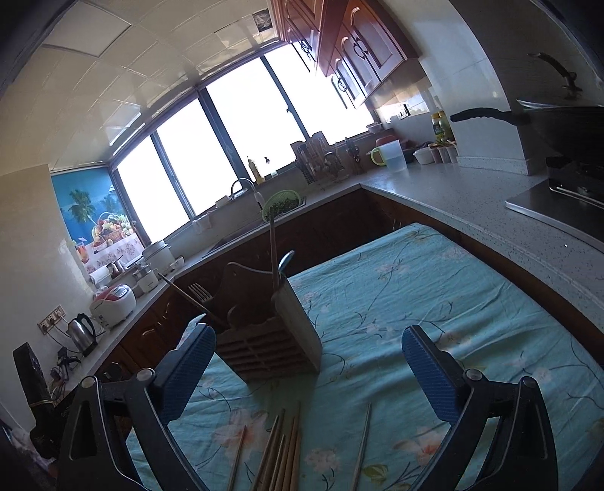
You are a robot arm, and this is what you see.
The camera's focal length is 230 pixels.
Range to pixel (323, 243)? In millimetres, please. 1297 mm
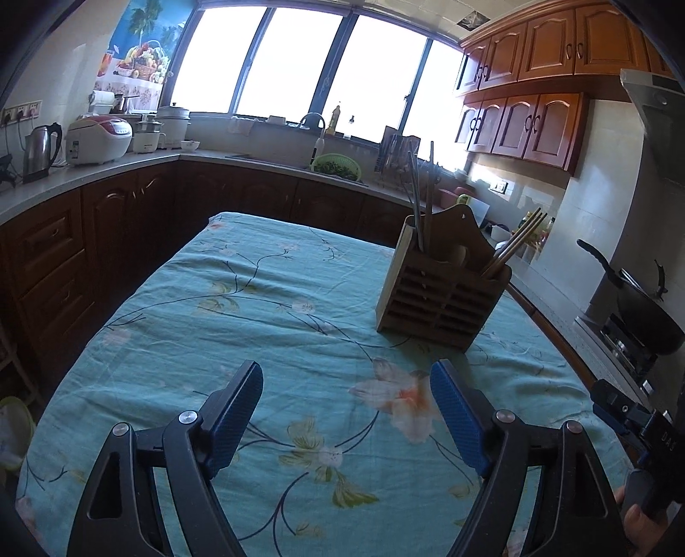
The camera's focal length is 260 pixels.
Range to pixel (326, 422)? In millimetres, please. 222 mm
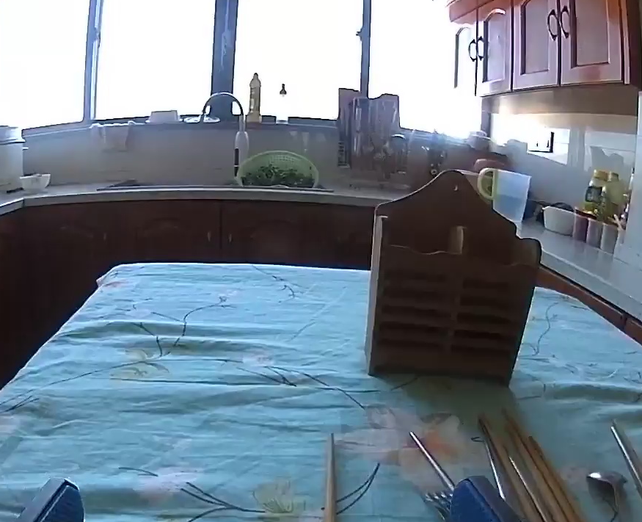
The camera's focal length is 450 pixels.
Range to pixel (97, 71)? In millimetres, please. 1745 mm
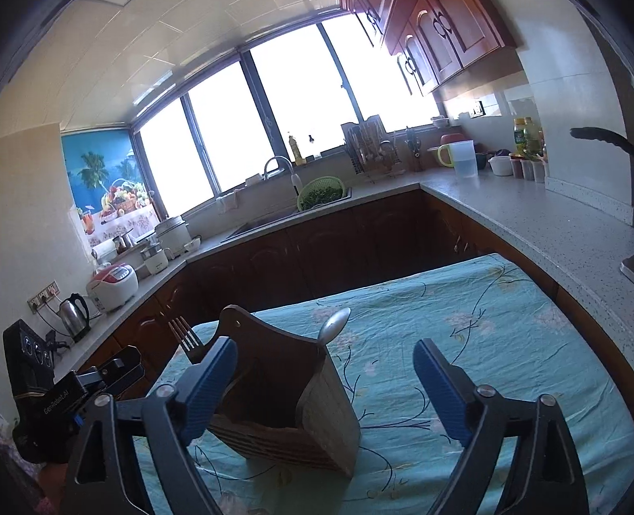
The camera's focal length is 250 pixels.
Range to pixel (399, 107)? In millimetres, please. 1381 mm
